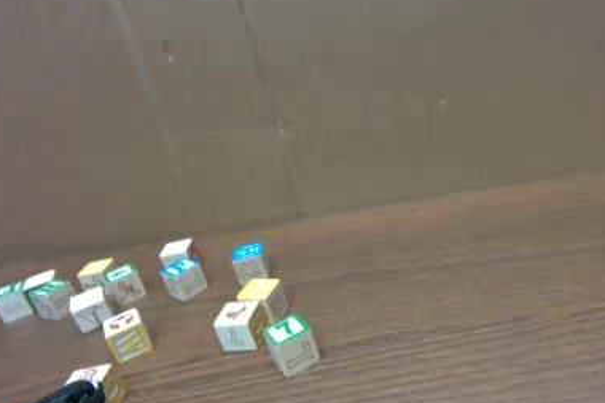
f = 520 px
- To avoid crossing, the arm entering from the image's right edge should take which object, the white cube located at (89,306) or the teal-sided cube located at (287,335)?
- the teal-sided cube
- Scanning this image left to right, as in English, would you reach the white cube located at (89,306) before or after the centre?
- before
